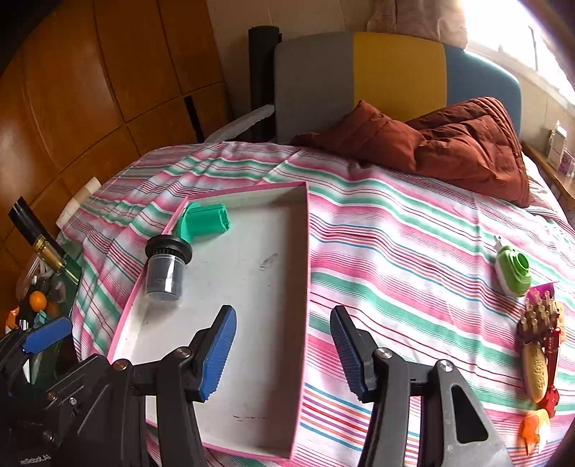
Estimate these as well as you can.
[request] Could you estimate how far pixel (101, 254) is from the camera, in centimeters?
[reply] 31.9 centimeters or so.
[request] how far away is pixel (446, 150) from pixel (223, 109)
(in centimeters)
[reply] ~132.2 centimeters
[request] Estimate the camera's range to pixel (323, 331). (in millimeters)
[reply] Pixel (323, 331) sits about 174 millimeters away.
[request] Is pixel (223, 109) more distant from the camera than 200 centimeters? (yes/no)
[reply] No.
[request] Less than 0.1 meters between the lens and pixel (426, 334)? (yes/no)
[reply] No.
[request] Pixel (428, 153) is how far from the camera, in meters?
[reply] Around 0.284 meters.
